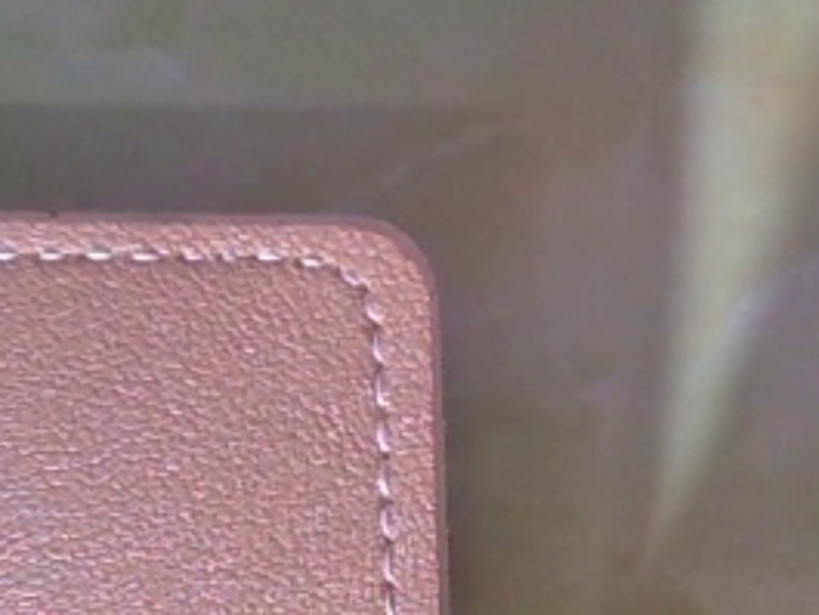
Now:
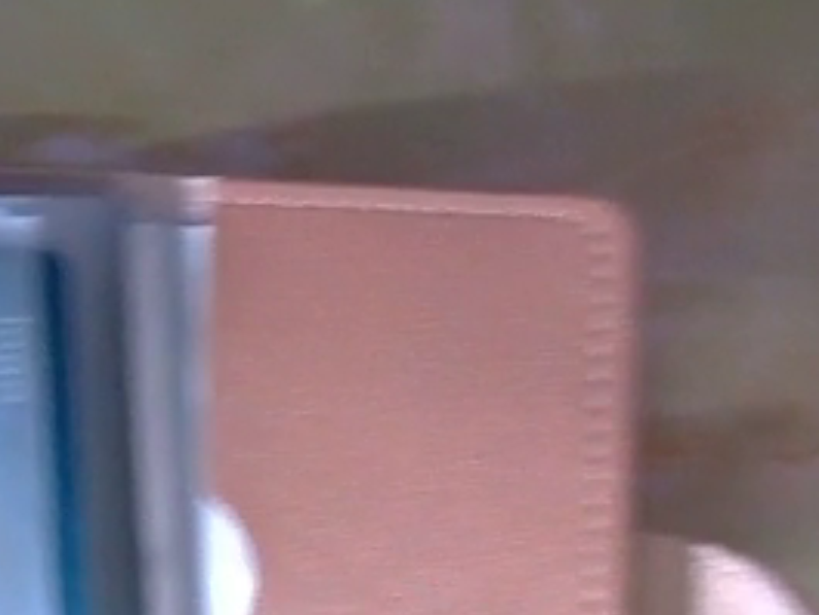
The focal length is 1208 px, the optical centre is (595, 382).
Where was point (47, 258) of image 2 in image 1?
out of view
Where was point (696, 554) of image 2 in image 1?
out of view
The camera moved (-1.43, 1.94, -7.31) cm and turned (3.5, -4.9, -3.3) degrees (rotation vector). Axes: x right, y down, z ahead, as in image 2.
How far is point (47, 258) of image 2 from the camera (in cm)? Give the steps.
Match in image 1: out of view, so can't triangulate
Depth ≈ 15.5 cm
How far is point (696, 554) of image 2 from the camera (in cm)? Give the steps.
Match in image 1: out of view, so can't triangulate
Depth ≈ 16.6 cm
